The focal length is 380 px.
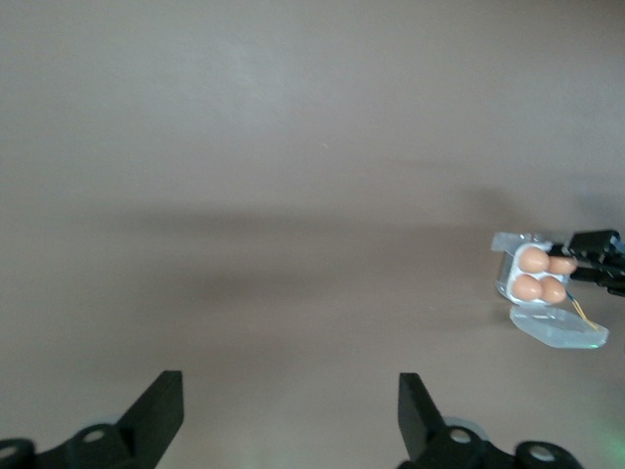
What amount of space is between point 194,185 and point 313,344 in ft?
0.964

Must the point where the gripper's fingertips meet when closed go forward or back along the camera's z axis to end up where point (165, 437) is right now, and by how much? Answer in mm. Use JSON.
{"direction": "back", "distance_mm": 30}

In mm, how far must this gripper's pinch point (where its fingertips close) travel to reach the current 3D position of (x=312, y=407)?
496

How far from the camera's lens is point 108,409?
21.43 inches

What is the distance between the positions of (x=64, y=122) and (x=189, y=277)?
9.43 inches

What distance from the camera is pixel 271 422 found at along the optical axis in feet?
1.985

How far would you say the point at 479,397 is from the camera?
2.223ft

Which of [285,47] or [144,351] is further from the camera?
[144,351]

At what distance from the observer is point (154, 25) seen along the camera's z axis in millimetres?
435

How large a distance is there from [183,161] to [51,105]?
0.512 feet

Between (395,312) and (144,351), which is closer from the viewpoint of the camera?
(144,351)

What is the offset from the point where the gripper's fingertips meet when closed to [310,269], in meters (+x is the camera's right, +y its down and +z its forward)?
(0.002, -0.018, 0.386)

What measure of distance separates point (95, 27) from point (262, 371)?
497mm

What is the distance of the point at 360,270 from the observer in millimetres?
566

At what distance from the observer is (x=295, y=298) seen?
557 millimetres

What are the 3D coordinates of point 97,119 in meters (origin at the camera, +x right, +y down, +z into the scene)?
(-0.260, -0.142, 0.448)

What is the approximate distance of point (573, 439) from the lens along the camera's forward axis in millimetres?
753

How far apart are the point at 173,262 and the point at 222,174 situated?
13.6 cm

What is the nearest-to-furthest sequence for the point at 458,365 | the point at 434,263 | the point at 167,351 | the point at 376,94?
the point at 376,94 → the point at 167,351 → the point at 434,263 → the point at 458,365

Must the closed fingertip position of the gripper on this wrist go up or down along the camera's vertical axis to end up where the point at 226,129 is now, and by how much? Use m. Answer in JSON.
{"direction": "up", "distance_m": 0.201}

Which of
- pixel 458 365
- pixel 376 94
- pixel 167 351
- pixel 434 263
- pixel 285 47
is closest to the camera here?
pixel 285 47

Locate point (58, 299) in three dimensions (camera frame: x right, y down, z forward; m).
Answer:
(-0.337, 0.080, 0.492)

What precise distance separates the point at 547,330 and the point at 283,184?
0.423 metres

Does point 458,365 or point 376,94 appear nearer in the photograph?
point 376,94

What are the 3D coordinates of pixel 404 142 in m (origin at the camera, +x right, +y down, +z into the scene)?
(0.125, -0.135, 0.528)

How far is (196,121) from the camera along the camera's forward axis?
1.540ft

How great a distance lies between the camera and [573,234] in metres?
0.622
